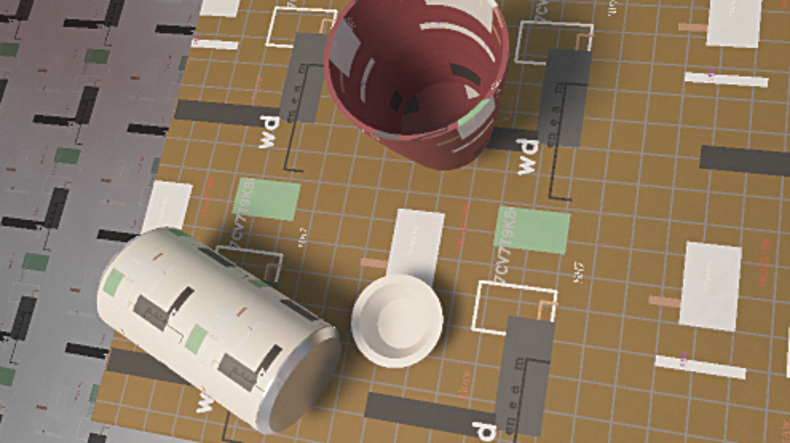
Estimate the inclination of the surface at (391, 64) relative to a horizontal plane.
78 deg

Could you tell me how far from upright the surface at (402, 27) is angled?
11 deg

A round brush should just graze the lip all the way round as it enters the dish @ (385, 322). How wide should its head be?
43 mm

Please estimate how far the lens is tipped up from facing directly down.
22 deg

